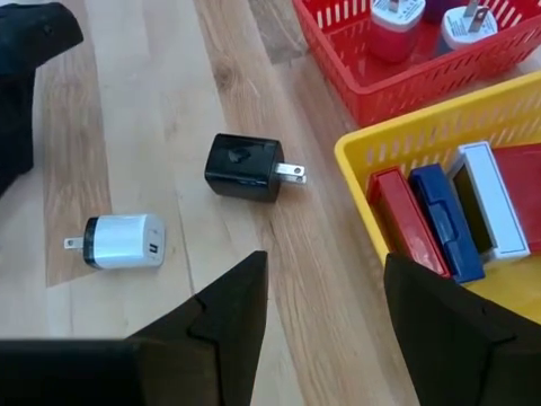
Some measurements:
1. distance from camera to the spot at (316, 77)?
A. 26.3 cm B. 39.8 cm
A
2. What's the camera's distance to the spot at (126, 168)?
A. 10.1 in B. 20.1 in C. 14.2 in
A
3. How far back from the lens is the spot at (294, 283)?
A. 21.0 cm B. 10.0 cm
A
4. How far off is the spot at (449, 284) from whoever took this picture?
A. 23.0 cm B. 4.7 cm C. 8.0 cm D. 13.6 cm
C
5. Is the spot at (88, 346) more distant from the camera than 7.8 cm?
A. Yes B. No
B
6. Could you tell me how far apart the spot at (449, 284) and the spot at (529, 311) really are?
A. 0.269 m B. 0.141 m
B
